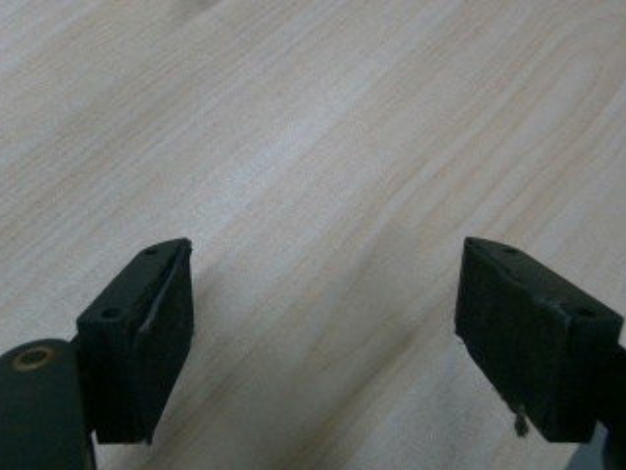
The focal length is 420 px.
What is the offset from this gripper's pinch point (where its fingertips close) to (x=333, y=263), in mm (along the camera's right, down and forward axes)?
(1, 2, 10)

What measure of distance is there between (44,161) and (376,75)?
10.7 centimetres

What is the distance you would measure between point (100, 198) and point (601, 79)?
0.561 feet

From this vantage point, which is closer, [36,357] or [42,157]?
[36,357]

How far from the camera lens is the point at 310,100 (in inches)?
5.39

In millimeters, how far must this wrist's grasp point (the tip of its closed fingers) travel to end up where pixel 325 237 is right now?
13

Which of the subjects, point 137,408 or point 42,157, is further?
point 42,157

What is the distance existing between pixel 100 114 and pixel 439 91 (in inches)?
4.32

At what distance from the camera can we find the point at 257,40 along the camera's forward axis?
141mm

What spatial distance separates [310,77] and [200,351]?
0.303ft

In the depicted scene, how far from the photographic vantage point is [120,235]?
0.12 metres

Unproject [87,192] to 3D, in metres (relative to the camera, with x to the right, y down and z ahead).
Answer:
(-0.064, -0.012, 0.117)

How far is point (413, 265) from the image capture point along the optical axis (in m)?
0.13

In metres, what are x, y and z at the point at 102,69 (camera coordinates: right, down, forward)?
(-0.066, -0.052, 0.129)

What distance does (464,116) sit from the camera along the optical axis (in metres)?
0.14

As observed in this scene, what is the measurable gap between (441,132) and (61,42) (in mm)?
126

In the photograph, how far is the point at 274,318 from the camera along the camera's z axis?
0.12 m

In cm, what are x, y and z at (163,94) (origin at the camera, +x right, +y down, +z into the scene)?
(-4.7, -4.4, 13.0)

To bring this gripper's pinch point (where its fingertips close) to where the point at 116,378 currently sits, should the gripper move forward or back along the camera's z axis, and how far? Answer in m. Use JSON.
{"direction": "back", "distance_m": 0.052}

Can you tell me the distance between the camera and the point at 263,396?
109 millimetres

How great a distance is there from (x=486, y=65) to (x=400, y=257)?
0.252 feet

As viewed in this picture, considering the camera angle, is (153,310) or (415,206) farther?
(415,206)

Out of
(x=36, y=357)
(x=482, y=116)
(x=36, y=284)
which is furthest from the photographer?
(x=482, y=116)

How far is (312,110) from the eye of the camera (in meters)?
0.14

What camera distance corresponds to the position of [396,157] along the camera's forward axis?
13.6cm

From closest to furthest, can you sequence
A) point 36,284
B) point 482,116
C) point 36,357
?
point 36,357, point 36,284, point 482,116

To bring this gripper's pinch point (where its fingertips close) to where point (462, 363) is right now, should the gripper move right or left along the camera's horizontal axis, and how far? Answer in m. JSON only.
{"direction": "right", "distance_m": 0.037}
